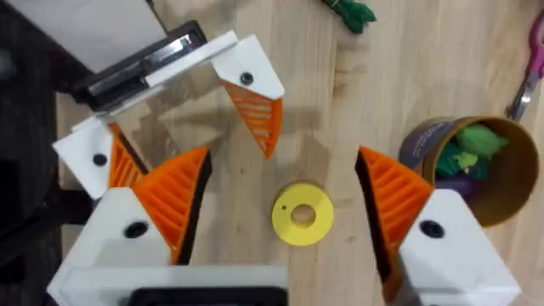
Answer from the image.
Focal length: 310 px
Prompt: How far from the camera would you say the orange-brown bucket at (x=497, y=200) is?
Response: 0.415 m

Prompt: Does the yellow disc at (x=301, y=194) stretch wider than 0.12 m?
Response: no

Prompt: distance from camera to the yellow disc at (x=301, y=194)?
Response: 0.434 m

